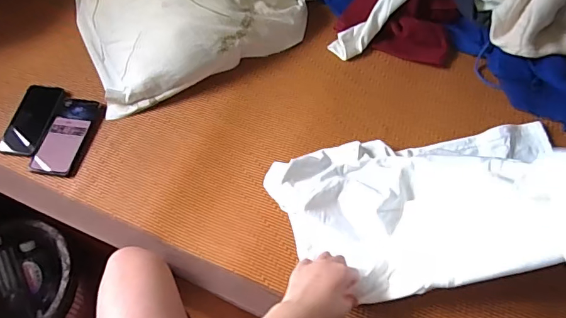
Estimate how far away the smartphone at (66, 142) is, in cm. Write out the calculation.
Edge pixels: (91, 100), (47, 175)
True size parallel to the image plane ≈ 15.8 cm
Size in the image = √((91 − 47)² + (175 − 100)²) = 87 px
Focal length ≈ 440 px
Depth = focal length × true size / size in the image = 440 × 15.8 / 87 = 79.9 cm
